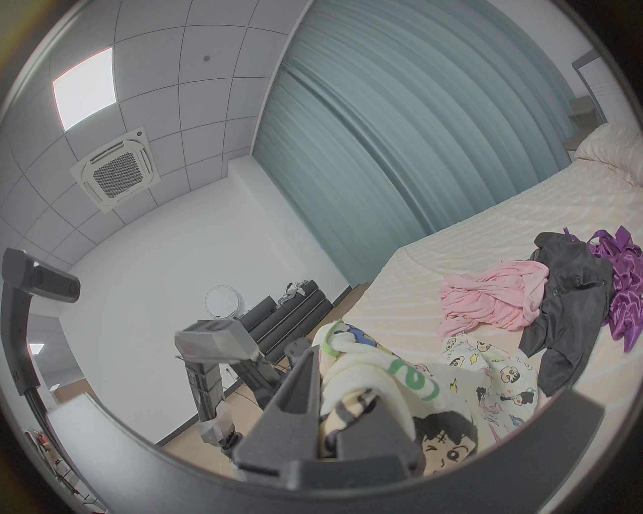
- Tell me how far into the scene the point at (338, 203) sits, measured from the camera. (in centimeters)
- Roughly 206.2 centimeters from the viewpoint.
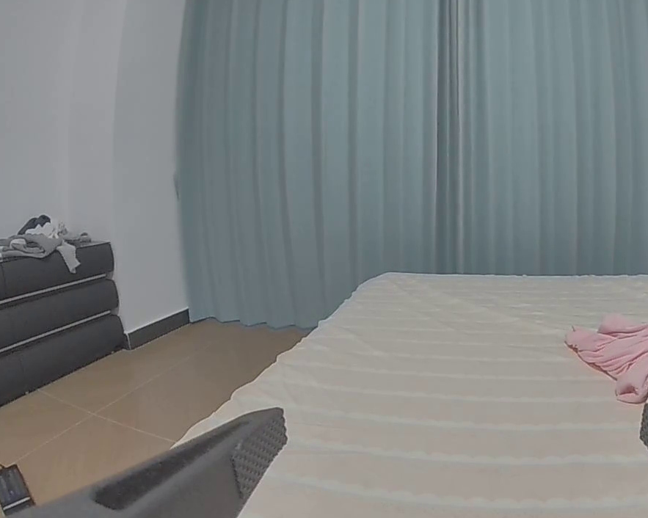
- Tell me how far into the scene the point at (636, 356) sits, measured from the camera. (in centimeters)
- Roughly 49.0 centimeters from the viewpoint.
